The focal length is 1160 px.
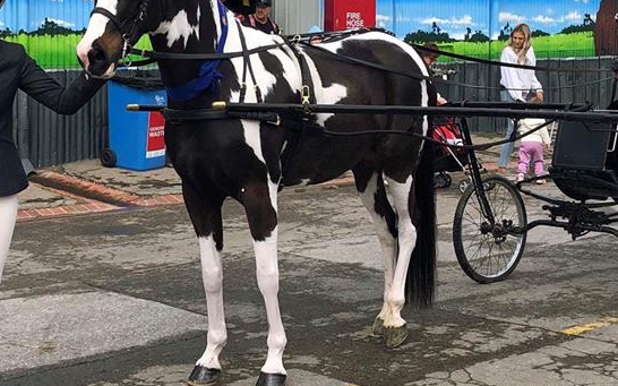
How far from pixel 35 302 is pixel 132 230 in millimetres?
3031

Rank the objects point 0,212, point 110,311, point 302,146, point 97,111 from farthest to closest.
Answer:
point 97,111, point 110,311, point 302,146, point 0,212

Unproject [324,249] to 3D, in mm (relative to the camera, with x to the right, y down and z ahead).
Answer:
(135, 495, 10240)

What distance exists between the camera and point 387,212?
7561 millimetres

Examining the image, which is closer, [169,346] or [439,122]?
[169,346]

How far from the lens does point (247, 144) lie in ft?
20.3

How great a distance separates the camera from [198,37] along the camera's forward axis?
6.21m

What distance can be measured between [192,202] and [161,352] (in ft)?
3.59

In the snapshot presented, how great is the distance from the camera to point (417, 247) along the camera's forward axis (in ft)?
25.0

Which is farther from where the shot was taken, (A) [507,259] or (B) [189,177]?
(A) [507,259]

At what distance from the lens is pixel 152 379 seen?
6.49 meters

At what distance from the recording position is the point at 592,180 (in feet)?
27.0

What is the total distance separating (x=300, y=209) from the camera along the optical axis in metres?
12.5

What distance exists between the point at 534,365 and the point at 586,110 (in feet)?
7.58

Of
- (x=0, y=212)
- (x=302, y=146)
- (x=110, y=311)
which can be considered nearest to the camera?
(x=0, y=212)

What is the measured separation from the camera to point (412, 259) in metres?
7.66

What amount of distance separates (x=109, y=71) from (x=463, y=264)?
3.79 meters

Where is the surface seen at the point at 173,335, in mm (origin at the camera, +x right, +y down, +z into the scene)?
(-850, 896, 7416)

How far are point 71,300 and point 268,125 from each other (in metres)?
2.82

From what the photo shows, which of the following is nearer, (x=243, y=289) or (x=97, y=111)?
(x=243, y=289)

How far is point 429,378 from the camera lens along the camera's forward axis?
6.41 m

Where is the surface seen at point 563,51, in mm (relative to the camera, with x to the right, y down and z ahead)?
(4643, -2582, 21055)

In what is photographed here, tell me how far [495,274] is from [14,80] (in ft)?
14.3
